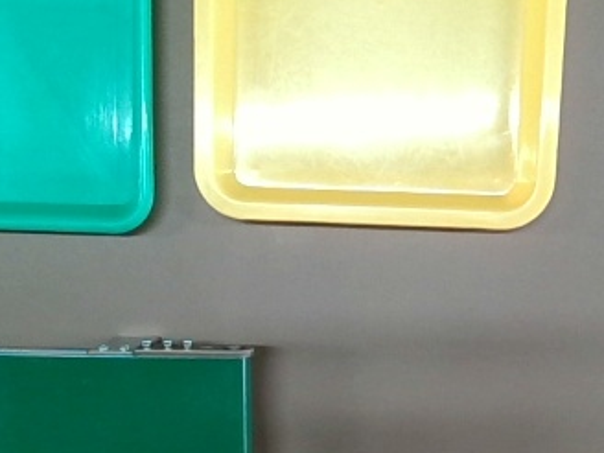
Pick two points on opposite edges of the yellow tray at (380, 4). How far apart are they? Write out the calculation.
True span ~ 26.3 cm
Edge pixels: (197, 47), (562, 47)
Span in pixels = 562 - 197 = 365 px
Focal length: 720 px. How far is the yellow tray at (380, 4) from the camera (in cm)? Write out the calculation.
Distance from the camera = focal length * true span / span in pixels = 720 * 26.3 / 365 = 51.9 cm
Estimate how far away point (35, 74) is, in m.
0.54
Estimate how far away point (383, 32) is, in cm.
53.2
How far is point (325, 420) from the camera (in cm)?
57.4
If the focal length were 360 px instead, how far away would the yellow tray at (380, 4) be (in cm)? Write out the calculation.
Distance from the camera = focal length * true span / span in pixels = 360 * 26.3 / 365 = 25.9 cm
